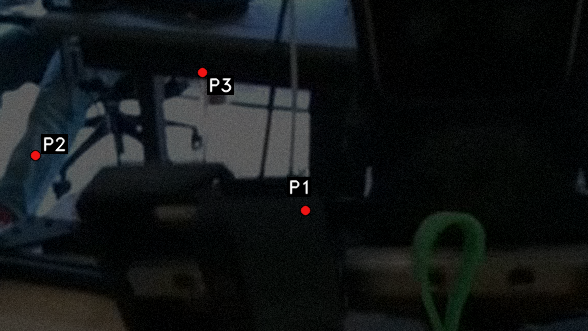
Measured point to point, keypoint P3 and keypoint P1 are 739 mm apart.
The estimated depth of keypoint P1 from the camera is 136 mm.
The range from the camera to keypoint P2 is 2437 mm.
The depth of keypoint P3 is 856 mm.
